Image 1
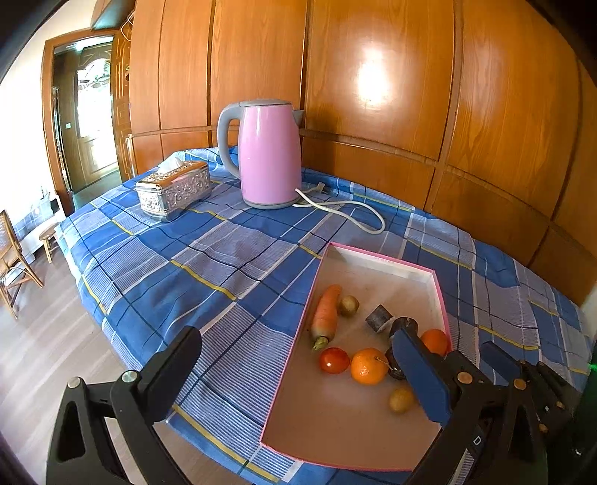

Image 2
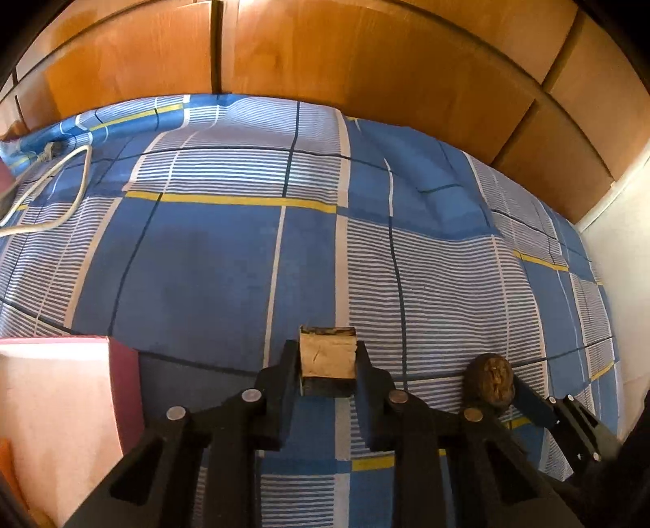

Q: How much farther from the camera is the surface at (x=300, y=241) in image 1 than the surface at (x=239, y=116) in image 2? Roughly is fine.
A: 21 cm
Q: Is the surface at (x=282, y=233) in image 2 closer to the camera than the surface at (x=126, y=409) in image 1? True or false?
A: false
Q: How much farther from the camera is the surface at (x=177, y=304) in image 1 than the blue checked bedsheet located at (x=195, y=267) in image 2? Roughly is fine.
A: 14 cm
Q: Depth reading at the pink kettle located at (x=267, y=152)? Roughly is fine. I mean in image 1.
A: 43 cm
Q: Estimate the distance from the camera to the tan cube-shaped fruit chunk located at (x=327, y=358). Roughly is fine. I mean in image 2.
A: 10 cm
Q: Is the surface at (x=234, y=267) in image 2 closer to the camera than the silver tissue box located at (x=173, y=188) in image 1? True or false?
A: true
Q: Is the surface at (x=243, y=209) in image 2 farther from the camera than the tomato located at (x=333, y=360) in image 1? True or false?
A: false
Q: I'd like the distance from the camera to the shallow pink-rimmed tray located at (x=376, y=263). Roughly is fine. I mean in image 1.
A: 35 cm
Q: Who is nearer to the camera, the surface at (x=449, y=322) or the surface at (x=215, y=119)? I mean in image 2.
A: the surface at (x=449, y=322)
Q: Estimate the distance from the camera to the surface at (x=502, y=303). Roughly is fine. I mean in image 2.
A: 15 cm
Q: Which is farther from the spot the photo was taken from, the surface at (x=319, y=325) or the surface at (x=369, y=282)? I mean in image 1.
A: the surface at (x=369, y=282)
